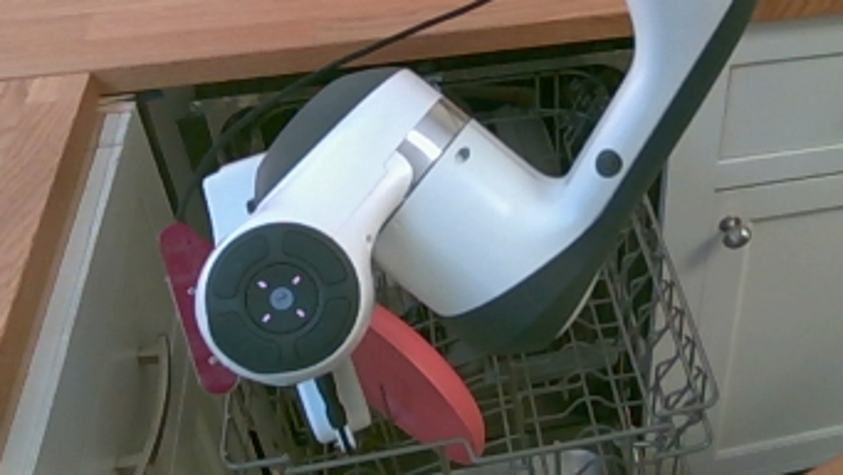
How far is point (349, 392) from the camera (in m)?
0.61
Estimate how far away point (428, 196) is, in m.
0.50
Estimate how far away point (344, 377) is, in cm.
61.2
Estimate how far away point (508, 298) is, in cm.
50.3
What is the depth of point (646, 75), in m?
0.46
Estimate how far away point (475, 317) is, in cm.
51.1
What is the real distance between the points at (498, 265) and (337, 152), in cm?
10.0
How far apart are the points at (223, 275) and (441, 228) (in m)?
0.11
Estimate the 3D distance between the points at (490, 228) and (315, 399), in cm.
19.5
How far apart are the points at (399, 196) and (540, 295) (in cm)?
8.9
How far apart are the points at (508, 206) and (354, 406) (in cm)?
19.7
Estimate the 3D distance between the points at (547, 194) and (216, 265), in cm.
17.1
